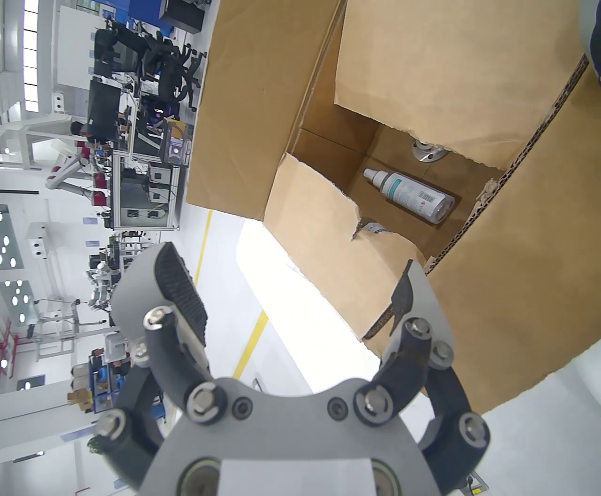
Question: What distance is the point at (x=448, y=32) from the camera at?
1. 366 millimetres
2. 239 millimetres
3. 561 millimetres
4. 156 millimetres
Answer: 4

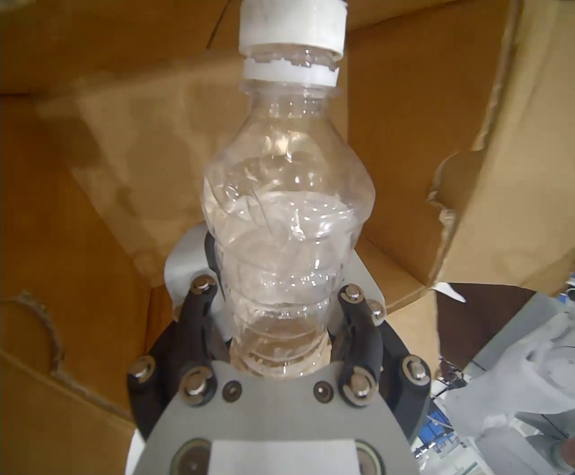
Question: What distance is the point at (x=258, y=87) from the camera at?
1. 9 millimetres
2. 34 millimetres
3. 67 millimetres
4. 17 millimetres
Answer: 3

